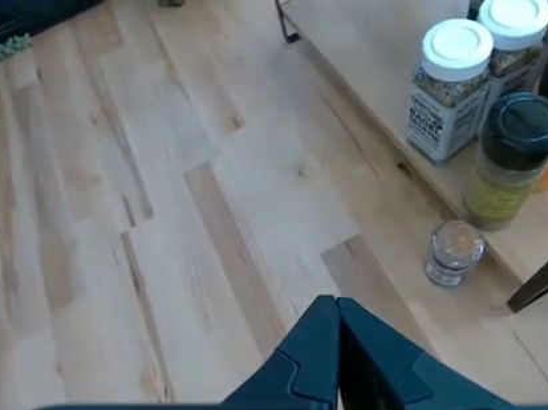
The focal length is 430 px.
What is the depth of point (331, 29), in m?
0.457
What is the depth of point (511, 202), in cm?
29.8
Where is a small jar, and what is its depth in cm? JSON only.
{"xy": [449, 73], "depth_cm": 27.8}
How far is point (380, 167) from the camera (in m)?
0.429
